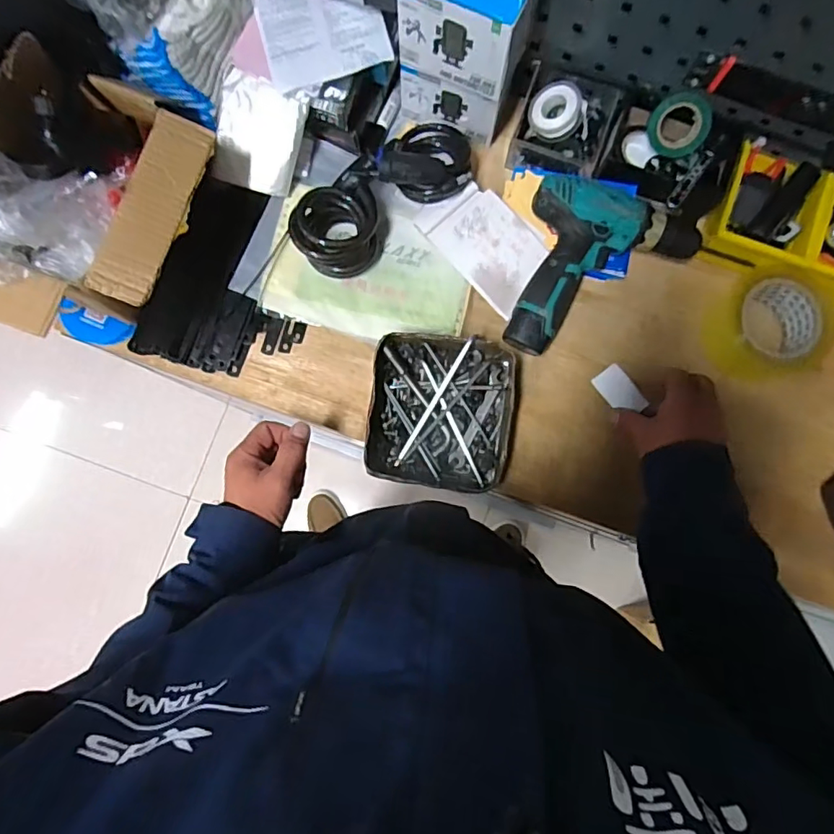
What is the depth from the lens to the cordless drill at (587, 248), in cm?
58.9
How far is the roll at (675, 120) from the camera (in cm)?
58.5
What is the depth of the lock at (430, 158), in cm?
60.1
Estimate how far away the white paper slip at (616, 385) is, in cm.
62.0
